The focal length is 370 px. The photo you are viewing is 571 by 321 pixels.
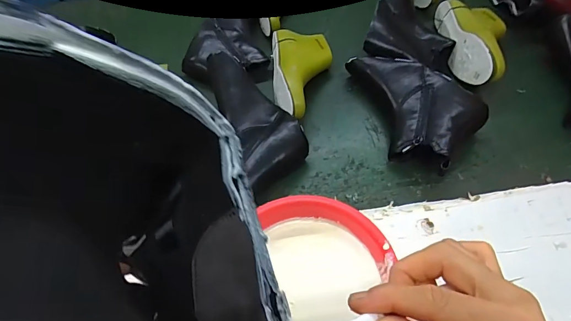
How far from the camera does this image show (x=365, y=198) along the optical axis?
1.759 ft

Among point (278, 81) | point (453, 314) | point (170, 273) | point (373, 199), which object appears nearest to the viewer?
point (453, 314)

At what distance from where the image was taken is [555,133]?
58.4cm

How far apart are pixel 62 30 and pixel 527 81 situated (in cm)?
72.1

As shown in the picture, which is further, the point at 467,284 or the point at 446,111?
the point at 446,111

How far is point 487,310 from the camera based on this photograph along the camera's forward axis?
195 mm

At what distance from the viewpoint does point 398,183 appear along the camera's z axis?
1.799 feet

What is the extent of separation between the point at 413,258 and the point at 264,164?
32.2cm

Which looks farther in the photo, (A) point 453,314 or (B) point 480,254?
(B) point 480,254

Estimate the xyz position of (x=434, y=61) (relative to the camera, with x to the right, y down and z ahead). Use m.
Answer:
(0.266, -0.177, 0.654)

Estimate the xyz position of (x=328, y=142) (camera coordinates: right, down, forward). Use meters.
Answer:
(0.070, -0.029, 0.599)

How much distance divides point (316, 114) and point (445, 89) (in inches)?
8.31

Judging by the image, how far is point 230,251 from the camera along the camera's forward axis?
0.651 feet

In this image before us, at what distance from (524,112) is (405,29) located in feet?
0.806

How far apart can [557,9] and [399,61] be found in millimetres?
319

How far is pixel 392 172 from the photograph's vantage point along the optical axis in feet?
1.830

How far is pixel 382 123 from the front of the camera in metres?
0.612

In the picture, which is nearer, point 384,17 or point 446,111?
point 446,111

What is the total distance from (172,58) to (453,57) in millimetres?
591

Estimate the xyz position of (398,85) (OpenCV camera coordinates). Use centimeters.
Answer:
(18.2, -12.0, 58.9)

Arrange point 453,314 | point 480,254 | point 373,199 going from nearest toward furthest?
point 453,314 → point 480,254 → point 373,199

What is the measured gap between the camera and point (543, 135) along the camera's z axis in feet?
1.916

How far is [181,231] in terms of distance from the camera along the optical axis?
0.213 m
